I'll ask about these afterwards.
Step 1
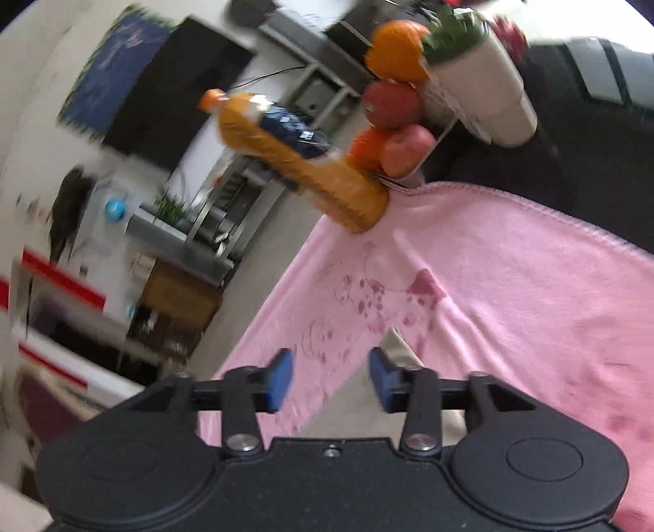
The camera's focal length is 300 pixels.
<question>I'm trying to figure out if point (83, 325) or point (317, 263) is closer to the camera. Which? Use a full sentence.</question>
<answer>Looking at point (83, 325) and point (317, 263), what sits nearer the lens is point (317, 263).</answer>
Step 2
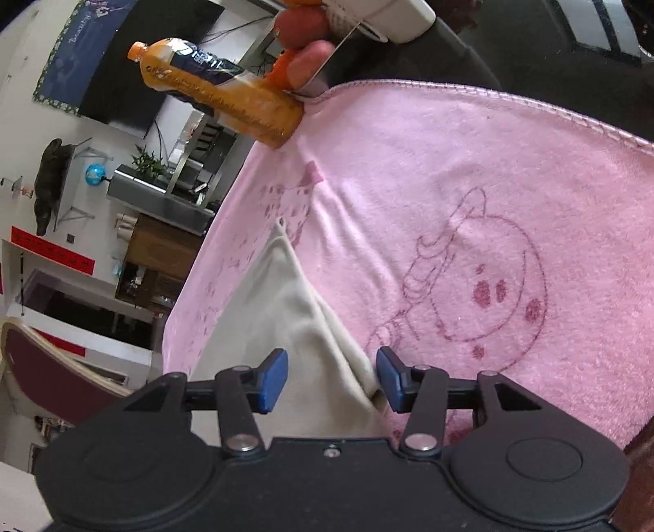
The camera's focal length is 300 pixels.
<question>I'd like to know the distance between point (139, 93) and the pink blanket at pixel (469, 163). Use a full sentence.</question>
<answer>The real-world distance between point (139, 93) and the pink blanket at pixel (469, 163) is approximately 249.9 centimetres.</answer>
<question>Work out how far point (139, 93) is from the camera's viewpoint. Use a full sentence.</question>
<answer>From the look of it, point (139, 93) is 161.0 centimetres from the camera.</answer>
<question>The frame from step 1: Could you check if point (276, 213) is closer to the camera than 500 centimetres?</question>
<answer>yes</answer>
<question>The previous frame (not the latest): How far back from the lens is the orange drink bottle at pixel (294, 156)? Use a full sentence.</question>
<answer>The orange drink bottle at pixel (294, 156) lies at roughly 35.7 centimetres from the camera.</answer>
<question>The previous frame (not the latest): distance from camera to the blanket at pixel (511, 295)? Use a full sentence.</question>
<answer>In camera coordinates, the blanket at pixel (511, 295) has a depth of 22.5 centimetres.</answer>
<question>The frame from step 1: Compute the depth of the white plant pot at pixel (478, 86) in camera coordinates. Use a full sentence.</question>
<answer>Relative to the camera, the white plant pot at pixel (478, 86) sits at a depth of 23.2 centimetres.</answer>
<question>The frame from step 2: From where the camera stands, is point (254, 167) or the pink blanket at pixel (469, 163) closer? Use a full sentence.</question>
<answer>Between point (254, 167) and the pink blanket at pixel (469, 163), the lens is nearest to the pink blanket at pixel (469, 163).</answer>
